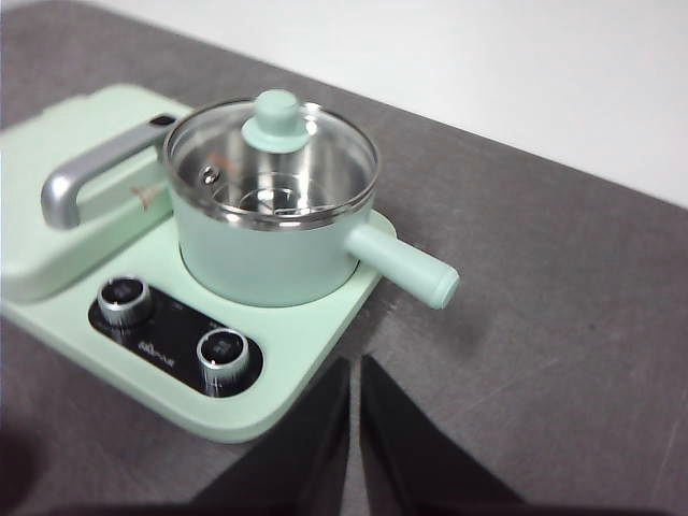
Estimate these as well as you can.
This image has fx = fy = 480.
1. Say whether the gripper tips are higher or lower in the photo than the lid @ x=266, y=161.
In the photo, the gripper tips appear lower than the lid @ x=266, y=161.
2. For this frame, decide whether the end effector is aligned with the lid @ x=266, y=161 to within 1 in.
No
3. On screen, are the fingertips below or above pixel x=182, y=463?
The fingertips appear above pixel x=182, y=463 in the 2D image.
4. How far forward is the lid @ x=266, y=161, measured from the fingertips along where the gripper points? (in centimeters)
26.1 cm along the approach axis.
